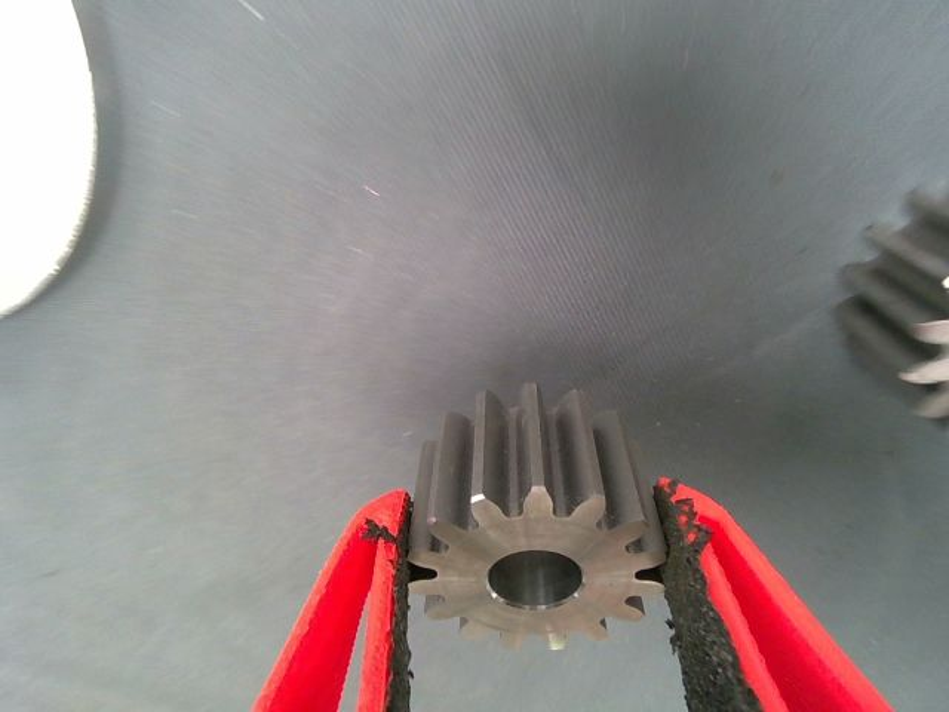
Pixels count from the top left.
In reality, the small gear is 0.037 meters wide.
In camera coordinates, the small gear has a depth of 0.082 meters.
